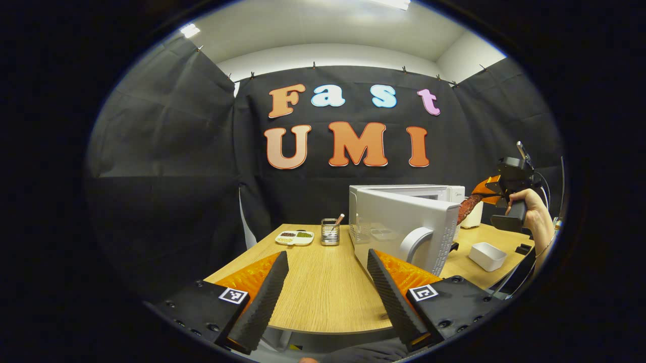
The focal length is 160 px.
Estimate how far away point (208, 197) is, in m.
0.724
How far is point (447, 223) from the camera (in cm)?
13.0
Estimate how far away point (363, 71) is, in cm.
95.1
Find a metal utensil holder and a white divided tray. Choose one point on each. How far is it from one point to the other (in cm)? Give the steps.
Metal utensil holder: at (330, 228), depth ≈ 63.6 cm
White divided tray: at (292, 241), depth ≈ 61.3 cm
Gap in the image plane ≈ 16.4 cm
Depth gap = 63.6 − 61.3 = 2.3 cm
Total distance = √(gap in the image plane² + depth gap²) = √(16.4² + 2.3²) = 16.6 cm
